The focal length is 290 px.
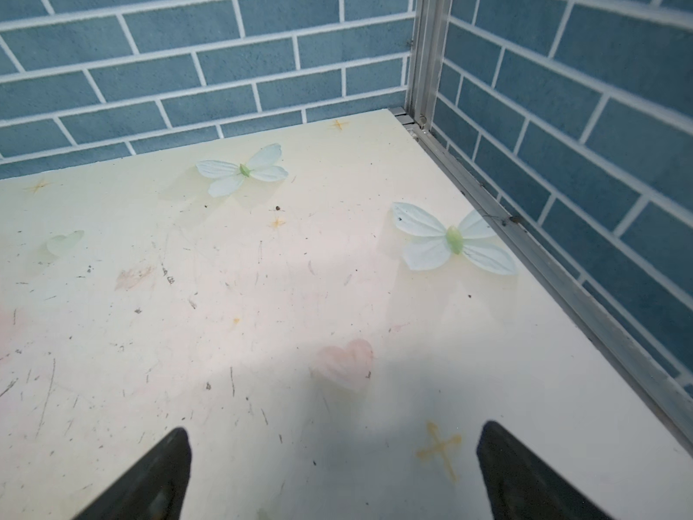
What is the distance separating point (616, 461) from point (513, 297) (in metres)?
0.098

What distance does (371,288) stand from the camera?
0.226 m

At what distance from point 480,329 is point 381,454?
10.1 centimetres

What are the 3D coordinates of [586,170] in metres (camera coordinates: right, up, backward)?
(0.203, 0.070, -0.264)

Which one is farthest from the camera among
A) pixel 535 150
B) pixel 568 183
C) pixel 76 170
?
pixel 76 170

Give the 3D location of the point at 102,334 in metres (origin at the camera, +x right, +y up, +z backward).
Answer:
(-0.181, -0.052, -0.204)

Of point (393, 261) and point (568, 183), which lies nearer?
point (393, 261)

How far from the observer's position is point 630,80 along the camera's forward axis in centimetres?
22.1

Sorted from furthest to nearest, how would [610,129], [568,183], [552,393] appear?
1. [568,183]
2. [610,129]
3. [552,393]

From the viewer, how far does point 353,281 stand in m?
0.231

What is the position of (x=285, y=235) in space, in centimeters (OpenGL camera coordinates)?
(-5.6, 2.0, -26.8)

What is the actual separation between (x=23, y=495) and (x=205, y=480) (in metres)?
0.099

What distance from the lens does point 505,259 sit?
0.241 meters

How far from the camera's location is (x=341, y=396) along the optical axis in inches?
6.85

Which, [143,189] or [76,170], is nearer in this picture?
[143,189]

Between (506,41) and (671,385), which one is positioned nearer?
(671,385)

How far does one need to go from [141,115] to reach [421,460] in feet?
1.578

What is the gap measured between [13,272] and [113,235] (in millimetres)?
84

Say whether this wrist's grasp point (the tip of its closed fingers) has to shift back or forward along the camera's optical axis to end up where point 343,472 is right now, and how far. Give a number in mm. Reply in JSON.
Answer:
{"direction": "forward", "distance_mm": 57}

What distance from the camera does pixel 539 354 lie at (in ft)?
0.624

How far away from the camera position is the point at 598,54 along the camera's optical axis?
0.237 m

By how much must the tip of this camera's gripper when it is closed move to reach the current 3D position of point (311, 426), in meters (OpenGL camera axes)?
(-0.014, -0.035, -0.071)

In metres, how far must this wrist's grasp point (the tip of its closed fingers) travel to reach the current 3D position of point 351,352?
0.101

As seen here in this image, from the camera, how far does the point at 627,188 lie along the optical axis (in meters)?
0.237

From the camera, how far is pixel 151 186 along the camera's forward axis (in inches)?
12.92

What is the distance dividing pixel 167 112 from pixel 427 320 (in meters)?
0.418

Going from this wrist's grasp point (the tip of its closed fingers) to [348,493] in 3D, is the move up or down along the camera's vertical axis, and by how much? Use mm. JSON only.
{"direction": "down", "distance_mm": 56}
